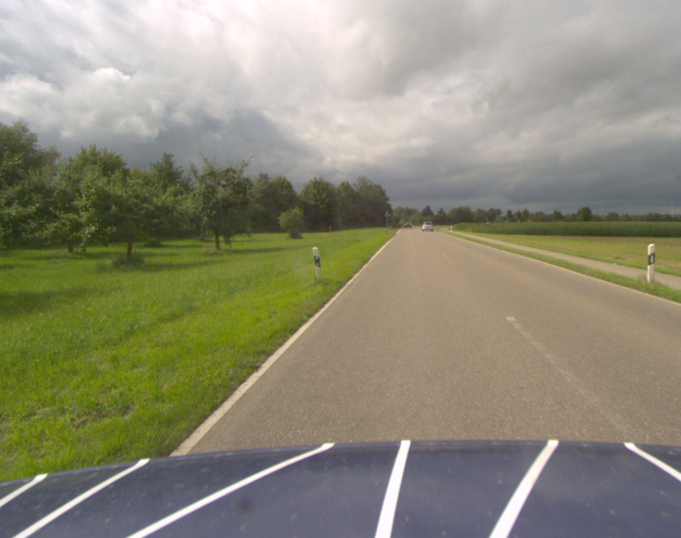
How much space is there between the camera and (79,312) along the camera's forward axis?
36.0 ft

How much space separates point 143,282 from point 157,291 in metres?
4.57

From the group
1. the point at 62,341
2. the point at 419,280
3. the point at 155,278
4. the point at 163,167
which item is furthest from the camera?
the point at 163,167

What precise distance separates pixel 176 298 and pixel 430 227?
57.5 meters

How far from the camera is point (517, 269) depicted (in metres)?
13.7

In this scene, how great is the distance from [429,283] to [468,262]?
519 centimetres

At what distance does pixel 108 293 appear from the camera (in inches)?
549

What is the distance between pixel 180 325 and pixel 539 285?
8.05 metres

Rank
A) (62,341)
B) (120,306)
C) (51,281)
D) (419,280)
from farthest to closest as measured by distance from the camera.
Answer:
1. (51,281)
2. (419,280)
3. (120,306)
4. (62,341)

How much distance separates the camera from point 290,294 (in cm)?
1073

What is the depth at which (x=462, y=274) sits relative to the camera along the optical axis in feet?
41.8

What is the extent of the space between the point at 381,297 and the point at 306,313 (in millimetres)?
2077

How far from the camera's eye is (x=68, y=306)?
12595 millimetres

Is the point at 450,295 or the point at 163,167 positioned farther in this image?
the point at 163,167

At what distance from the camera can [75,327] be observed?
27.8 ft

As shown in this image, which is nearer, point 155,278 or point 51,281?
point 155,278

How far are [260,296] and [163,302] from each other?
2131 millimetres

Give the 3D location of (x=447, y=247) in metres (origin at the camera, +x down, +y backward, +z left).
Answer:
(-1.28, -25.26, -6.49)

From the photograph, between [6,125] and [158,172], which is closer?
[6,125]

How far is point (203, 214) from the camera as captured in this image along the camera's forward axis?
29488 mm

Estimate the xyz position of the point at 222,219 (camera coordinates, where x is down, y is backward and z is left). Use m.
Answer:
(-3.47, -31.10, 7.66)

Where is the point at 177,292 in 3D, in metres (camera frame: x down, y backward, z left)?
(0.55, -12.01, 3.98)

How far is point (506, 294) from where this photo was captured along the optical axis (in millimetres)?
9160
